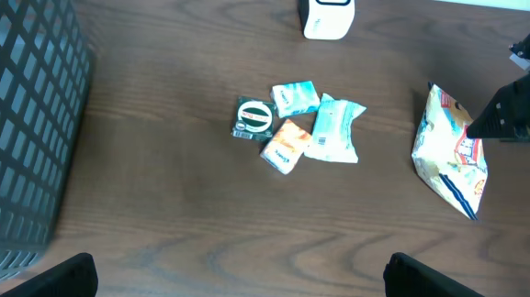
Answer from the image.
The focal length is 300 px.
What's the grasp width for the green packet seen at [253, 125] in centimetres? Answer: 5.9 cm
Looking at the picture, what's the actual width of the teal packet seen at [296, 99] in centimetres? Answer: 7.5 cm
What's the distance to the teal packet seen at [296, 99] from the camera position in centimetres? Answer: 49.5 cm
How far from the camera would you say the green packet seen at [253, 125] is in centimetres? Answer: 47.5 cm
